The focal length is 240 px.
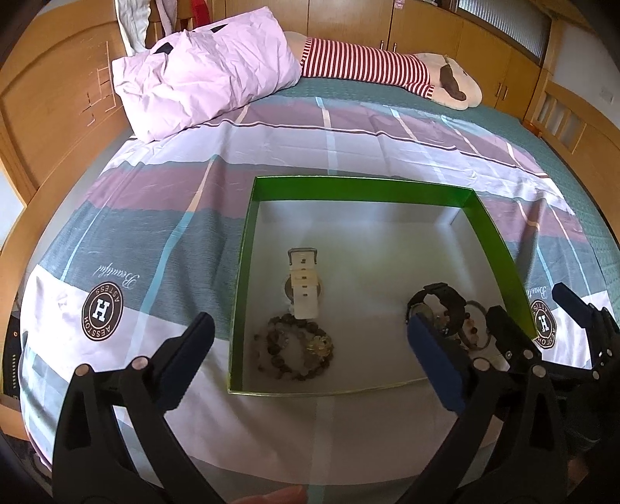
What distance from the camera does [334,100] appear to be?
22.33 inches

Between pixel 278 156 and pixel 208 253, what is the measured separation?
0.22 meters

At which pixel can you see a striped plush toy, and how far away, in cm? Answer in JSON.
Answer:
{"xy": [388, 68], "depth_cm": 70.3}

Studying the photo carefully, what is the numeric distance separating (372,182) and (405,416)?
243mm

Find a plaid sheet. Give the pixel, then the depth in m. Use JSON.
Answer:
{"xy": [163, 217], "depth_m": 0.295}

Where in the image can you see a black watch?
[436,302]

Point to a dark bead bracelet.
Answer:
(298,349)

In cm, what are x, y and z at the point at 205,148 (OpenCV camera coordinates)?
(-20.3, -19.1, 40.3)

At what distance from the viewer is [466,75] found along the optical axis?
2.199 feet

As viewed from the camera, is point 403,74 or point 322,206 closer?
point 322,206

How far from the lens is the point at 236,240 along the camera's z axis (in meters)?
0.28

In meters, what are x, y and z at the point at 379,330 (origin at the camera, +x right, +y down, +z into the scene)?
(0.070, 0.083, 0.221)

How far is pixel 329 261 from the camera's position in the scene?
0.872 feet

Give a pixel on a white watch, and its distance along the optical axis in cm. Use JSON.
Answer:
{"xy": [304, 289], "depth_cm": 18.5}

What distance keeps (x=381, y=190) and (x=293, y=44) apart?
801 mm

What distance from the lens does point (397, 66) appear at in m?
0.69

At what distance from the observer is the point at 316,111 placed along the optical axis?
516mm

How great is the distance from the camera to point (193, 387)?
176mm

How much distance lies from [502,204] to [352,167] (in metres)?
0.32

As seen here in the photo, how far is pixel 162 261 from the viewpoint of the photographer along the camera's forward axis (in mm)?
253

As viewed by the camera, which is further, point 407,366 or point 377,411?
point 407,366

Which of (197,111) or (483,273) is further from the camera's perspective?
(197,111)

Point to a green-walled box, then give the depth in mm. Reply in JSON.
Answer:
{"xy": [360, 188], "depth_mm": 256}
